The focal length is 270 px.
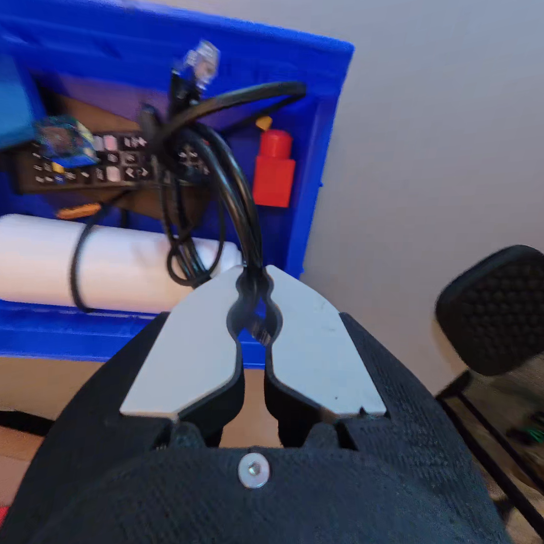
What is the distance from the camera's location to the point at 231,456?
0.161 feet

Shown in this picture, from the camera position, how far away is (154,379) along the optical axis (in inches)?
2.65

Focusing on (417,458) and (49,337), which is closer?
(417,458)

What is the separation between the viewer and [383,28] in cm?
22.9

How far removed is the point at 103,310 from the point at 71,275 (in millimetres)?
60

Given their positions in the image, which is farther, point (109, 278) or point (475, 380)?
point (475, 380)

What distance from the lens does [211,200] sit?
0.251 m

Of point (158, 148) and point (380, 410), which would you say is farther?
point (158, 148)

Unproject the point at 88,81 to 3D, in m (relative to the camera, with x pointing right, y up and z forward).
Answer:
(-0.145, 0.148, 0.210)

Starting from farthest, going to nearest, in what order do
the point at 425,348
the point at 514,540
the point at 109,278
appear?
the point at 514,540 → the point at 425,348 → the point at 109,278

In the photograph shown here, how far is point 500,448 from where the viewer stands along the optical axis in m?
1.626

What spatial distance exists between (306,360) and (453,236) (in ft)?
0.987

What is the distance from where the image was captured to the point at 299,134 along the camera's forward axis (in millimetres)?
238

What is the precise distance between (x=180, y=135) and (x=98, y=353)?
0.580 feet

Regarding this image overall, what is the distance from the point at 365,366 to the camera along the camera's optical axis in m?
0.076

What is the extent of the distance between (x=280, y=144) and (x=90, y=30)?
0.132 m

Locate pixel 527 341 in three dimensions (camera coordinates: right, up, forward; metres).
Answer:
(0.321, -0.091, 0.356)

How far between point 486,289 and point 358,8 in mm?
298

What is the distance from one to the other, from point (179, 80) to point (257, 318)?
115mm

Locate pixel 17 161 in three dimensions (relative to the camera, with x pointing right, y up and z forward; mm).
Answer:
(-199, 85, 201)

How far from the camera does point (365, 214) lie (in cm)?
28.5

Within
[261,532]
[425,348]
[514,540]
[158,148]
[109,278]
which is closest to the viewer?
[261,532]

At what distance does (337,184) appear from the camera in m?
0.270
